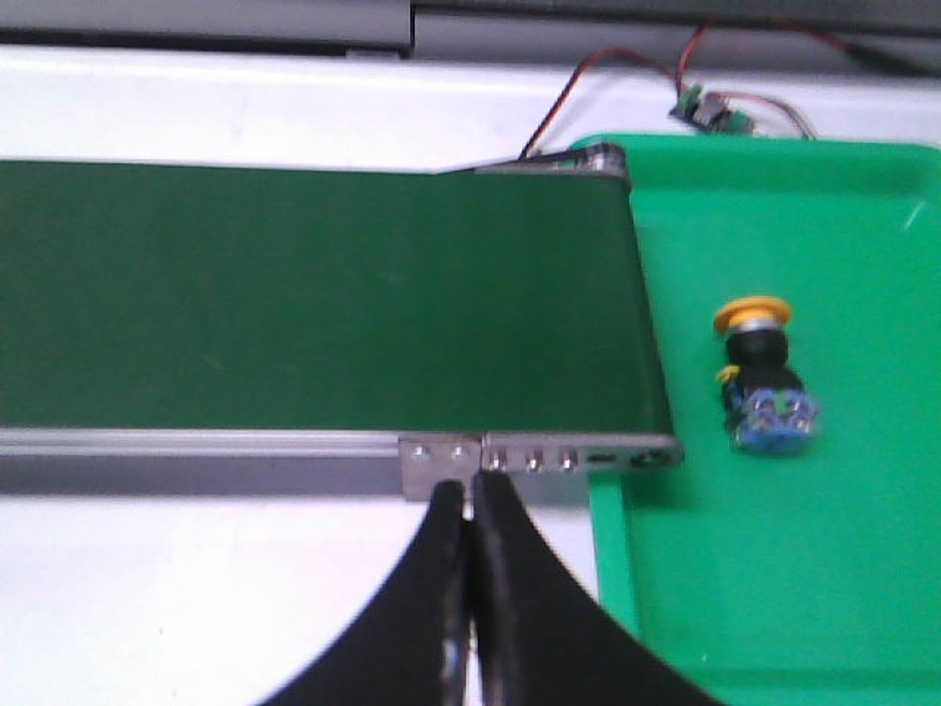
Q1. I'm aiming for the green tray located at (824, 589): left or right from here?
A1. right

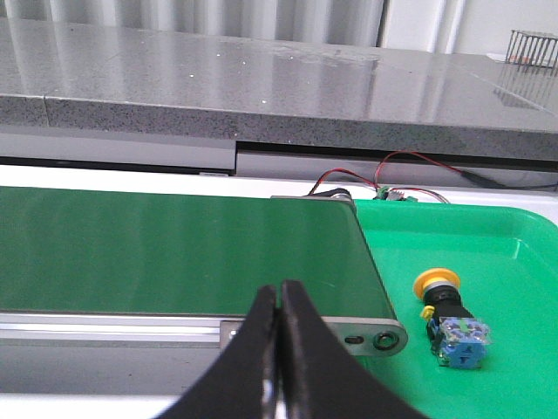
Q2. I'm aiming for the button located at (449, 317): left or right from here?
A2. right

